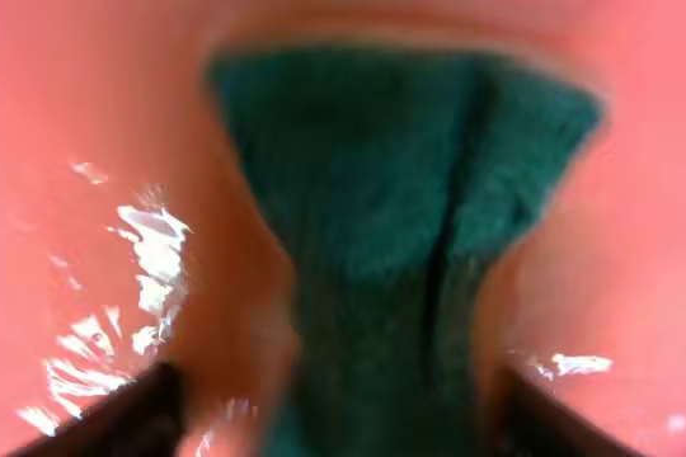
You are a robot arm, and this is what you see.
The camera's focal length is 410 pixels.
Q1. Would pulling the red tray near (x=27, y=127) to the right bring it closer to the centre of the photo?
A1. yes

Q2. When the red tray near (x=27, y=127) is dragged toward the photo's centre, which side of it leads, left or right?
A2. right

